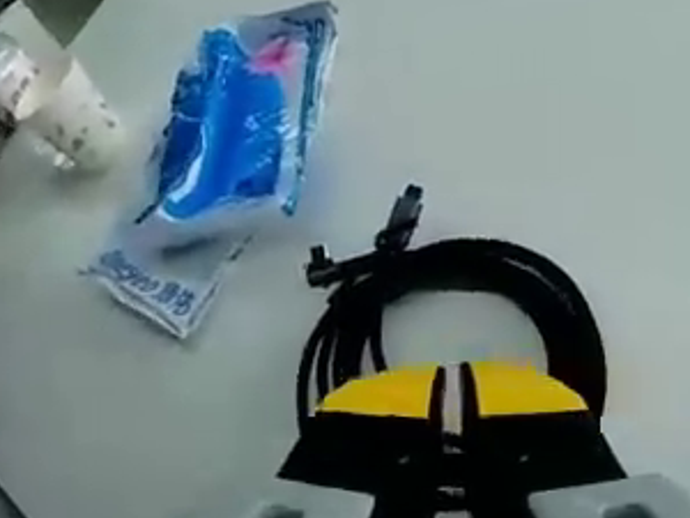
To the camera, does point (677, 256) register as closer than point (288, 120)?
Yes

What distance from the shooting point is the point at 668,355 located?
14.0cm

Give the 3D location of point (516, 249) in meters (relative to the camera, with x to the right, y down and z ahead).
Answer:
(0.063, -0.002, 0.173)

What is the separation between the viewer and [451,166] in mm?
214

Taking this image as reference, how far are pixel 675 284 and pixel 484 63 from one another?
150 mm

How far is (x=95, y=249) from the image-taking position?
321 mm

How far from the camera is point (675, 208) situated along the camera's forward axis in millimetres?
157

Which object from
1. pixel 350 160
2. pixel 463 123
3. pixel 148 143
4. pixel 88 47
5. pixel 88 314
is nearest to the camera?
pixel 463 123

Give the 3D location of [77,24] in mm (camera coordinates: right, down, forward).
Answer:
(-2257, -1674, 3158)

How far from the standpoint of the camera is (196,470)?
0.210 m

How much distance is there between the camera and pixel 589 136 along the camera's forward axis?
0.611ft

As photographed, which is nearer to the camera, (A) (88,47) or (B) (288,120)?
(B) (288,120)

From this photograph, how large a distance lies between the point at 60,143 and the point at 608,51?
380 mm

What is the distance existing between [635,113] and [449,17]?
0.133 m

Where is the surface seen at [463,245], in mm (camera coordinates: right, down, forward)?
(45, -5, 184)

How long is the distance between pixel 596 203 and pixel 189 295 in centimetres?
19.5

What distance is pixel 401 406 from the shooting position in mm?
90

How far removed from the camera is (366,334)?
0.617 ft

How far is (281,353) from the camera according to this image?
0.215 meters

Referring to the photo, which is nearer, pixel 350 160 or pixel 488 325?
pixel 488 325

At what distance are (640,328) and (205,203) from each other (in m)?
0.195

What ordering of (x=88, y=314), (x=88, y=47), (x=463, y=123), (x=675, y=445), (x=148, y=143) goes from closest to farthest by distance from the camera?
(x=675, y=445), (x=463, y=123), (x=88, y=314), (x=148, y=143), (x=88, y=47)

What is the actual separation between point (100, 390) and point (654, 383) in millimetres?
282
